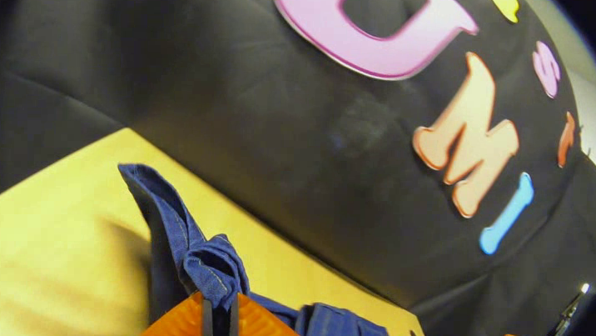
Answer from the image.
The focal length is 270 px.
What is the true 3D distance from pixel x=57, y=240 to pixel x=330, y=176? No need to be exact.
41cm
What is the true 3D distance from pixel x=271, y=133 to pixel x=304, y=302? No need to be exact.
32cm
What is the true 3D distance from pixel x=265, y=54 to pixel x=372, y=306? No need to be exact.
65cm
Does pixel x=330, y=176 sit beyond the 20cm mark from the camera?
yes
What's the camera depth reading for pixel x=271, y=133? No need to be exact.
42cm
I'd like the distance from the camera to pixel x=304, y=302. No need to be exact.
40cm
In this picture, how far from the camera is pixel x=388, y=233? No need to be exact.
54cm
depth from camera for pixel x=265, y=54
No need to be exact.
36cm
